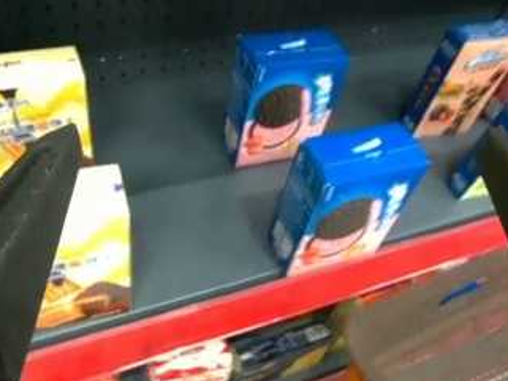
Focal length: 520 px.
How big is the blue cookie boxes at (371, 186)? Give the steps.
Real span: about 14.1 cm
Endpoints: (274, 214), (427, 171)
Apparent span = sqrt((427 - 274)^2 + (214 - 171)^2) = 159 px
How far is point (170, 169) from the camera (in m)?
0.58
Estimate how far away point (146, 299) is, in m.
0.46
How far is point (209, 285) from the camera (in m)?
0.48
